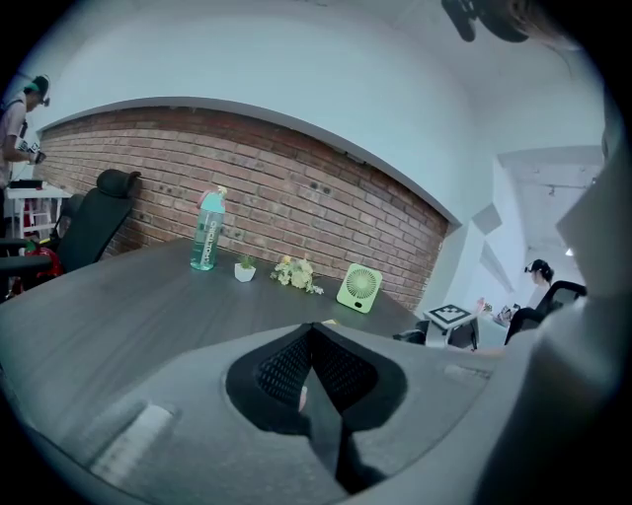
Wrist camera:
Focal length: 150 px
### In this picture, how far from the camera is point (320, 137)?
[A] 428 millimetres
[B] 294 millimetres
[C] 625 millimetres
C

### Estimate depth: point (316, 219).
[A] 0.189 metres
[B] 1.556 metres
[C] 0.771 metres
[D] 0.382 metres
C

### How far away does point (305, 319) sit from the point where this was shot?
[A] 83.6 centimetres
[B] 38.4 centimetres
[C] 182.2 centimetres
B

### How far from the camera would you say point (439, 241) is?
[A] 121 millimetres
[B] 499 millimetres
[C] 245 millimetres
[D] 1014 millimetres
D

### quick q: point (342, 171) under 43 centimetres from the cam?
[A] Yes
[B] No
B

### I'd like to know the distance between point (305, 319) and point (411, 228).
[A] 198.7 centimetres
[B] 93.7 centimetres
B

